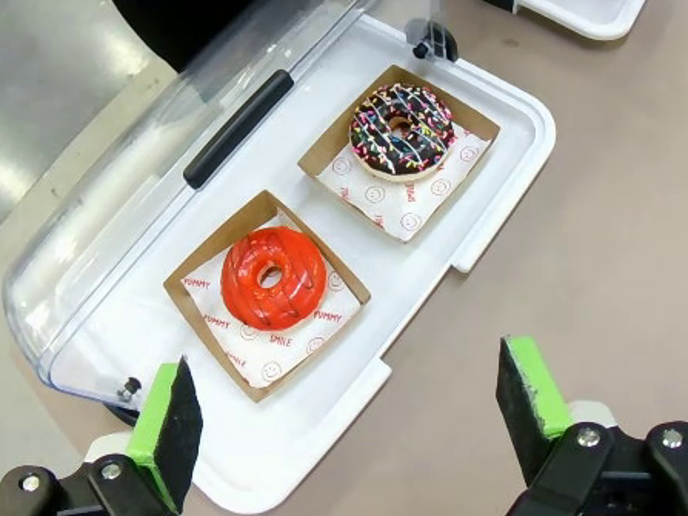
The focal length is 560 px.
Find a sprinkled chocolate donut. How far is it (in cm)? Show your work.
Pixel: (400, 133)
Edge pixels: (365, 98), (438, 165)
Apparent size = sqrt((438 - 365)^2 + (165 - 98)^2) = 99 px
Real size ≈ 9.2 cm
Depth = focal length * real size / apparent size = 560 * 9.2 / 99 = 52.0 cm
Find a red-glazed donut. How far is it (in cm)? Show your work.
Pixel: (274, 248)
Edge pixels: (222, 278), (325, 278)
Apparent size = 325 - 222 = 103 px
Real size ≈ 8.9 cm
Depth = focal length * real size / apparent size = 560 * 8.9 / 103 = 48.4 cm
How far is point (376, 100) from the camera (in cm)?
51.1
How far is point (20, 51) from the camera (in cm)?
214.5
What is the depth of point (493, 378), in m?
0.430
